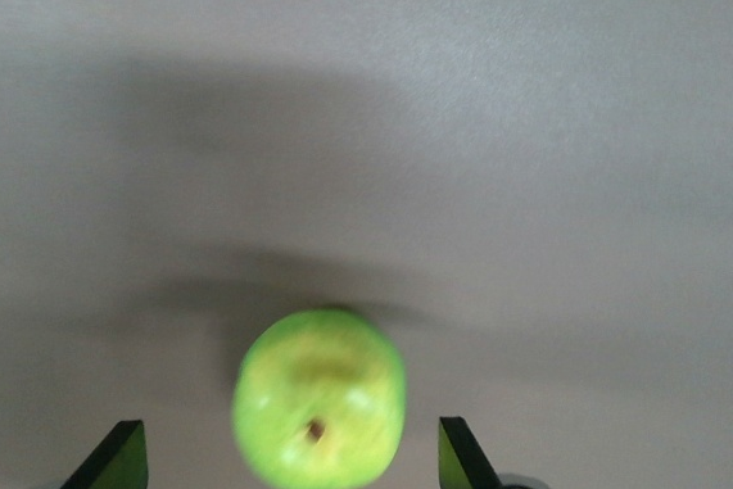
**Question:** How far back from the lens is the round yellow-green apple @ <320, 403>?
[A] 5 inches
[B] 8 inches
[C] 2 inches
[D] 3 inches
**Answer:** [B]

